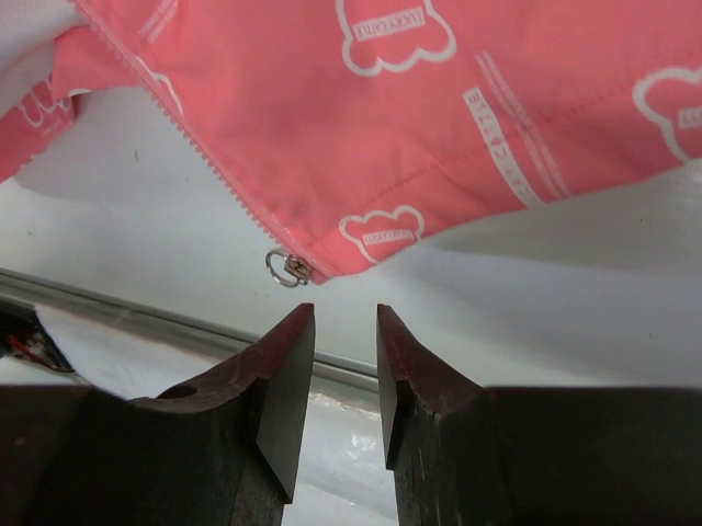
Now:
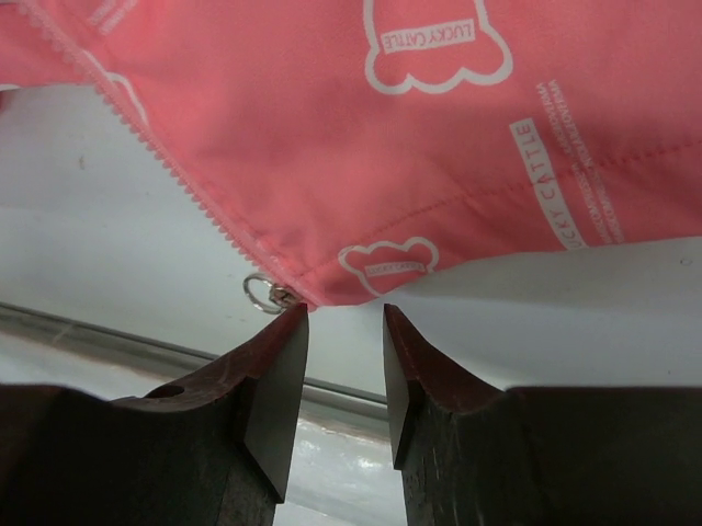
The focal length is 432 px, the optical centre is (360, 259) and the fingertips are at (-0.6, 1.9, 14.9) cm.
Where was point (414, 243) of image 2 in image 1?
[401, 211]
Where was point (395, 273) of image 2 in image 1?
[389, 241]
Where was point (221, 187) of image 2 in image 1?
[240, 165]
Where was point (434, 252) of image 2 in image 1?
[420, 219]
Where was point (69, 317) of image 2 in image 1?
[127, 300]
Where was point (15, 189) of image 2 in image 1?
[86, 183]
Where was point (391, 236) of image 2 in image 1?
[381, 205]
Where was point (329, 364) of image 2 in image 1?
[344, 337]
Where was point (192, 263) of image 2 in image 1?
[223, 242]
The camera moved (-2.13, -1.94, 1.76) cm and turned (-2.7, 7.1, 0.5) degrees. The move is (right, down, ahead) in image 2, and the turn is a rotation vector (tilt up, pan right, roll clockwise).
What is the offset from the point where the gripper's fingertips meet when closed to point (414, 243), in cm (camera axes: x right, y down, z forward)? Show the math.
In image 1: (401, 211)
Lens distortion: small
Without the rotation = (401, 211) rotated by (2.7, -7.1, -0.5) degrees = (347, 190)
Parallax in x = 347 - 414 = -67 px
Pixels from centre = 347 - 360 = -13 px
Depth = (focal length * move right - pixels from centre * move ahead) / parallax = (432 * (-2.13) - (-13) * 1.76) / (-67) = (-920.16 - (-22.88)) / (-67) = -897.28 / (-67) = 13.4 cm
Right of the camera = (x - centre x) * depth / focal length = (414 - 360) * 13.4 / 432 = 1.7 cm
Down from the camera = (y - centre y) * depth / focal length = (243 - 259) * 13.4 / 432 = -0.5 cm
From the fingertips = (right, down, depth) - fingertips = (1.7, -0.5, 13.4) - (-0.6, 1.9, 14.9) = (2.3, -2.4, -1.5) cm
Is that point where the fingertips would close? no
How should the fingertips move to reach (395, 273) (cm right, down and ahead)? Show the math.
In image 1: (389, 241)
Lens distortion: small
Without the rotation = (389, 241) rotated by (2.7, -7.1, -0.5) degrees = (335, 221)
Parallax in x = 335 - 395 = -60 px
Pixels from centre = 335 - 360 = -25 px
Depth = (focal length * move right - pixels from centre * move ahead) / parallax = (432 * (-2.13) - (-25) * 1.76) / (-60) = (-920.16 - (-44)) / (-60) = -876.16 / (-60) = 14.6 cm
Right of the camera = (x - centre x) * depth / focal length = (395 - 360) * 14.6 / 432 = 1.2 cm
Down from the camera = (y - centre y) * depth / focal length = (273 - 259) * 14.6 / 432 = 0.5 cm
From the fingertips = (right, down, depth) - fingertips = (1.2, 0.5, 14.6) - (-0.6, 1.9, 14.9) = (1.8, -1.4, -0.3) cm
Is that point where the fingertips would close? maybe
